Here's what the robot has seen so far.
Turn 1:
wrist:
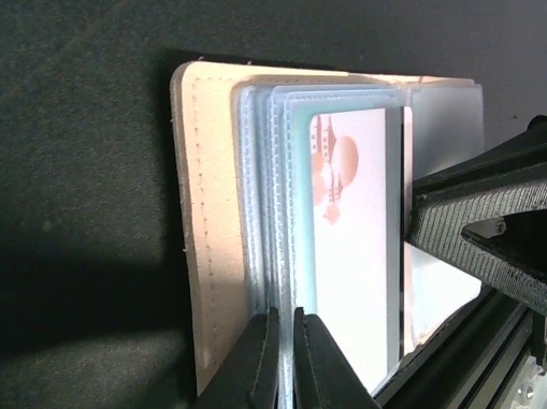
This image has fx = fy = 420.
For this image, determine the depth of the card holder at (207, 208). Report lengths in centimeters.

Roughly 8.6 centimeters

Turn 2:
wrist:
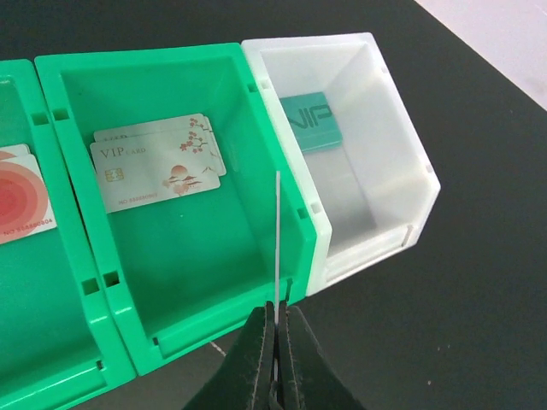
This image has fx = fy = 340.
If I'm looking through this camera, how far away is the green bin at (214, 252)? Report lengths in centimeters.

Roughly 25.8 centimeters

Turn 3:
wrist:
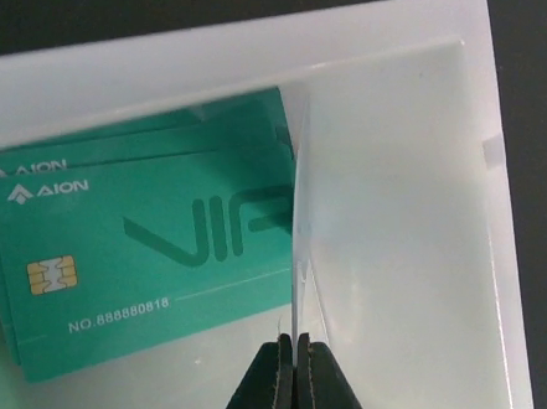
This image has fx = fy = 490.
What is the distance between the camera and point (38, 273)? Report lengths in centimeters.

Roughly 12.6 centimeters

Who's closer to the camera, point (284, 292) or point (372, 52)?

Point (372, 52)

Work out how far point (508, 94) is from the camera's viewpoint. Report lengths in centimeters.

Roughly 22.6 centimeters

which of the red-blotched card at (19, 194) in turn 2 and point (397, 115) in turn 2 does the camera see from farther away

Point (397, 115) in turn 2

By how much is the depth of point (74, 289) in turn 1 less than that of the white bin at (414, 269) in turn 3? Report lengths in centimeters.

5.7 centimeters

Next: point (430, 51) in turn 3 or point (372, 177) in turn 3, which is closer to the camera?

Point (430, 51) in turn 3

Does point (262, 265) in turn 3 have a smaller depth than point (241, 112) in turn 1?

No

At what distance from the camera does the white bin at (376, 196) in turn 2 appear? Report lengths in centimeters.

Roughly 31.2 centimeters

